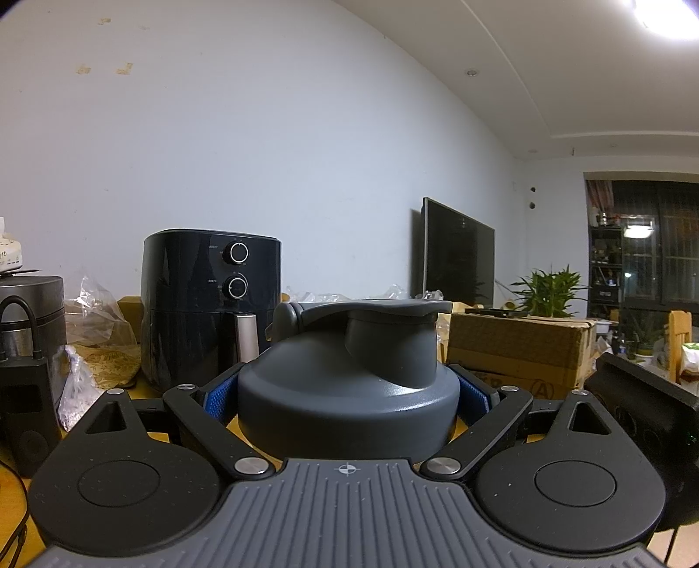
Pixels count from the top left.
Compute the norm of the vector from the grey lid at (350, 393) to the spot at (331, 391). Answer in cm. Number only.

0.6

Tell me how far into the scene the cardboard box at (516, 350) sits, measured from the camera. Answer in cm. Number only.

43.9

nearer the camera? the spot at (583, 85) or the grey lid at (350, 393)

grey lid at (350, 393)

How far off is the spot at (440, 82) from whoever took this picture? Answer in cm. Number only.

179.8

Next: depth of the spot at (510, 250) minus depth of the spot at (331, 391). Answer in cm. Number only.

256.0

